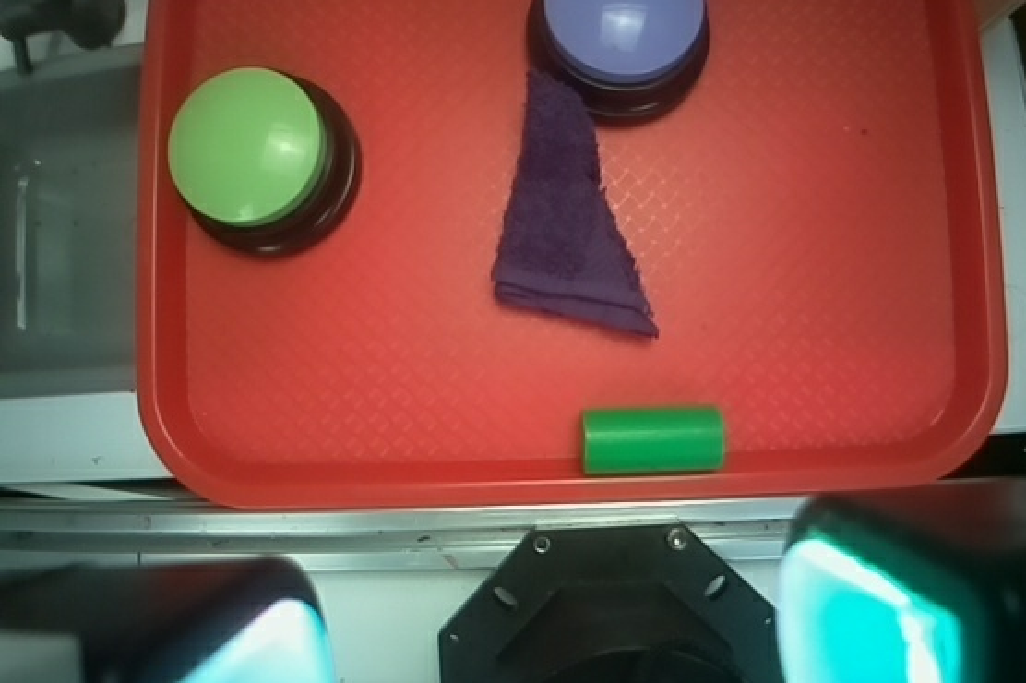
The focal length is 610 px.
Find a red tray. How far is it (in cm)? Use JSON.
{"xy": [829, 257], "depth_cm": 28.7}
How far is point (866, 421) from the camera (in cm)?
28.5
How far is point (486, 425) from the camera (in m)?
0.28
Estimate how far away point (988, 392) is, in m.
0.28
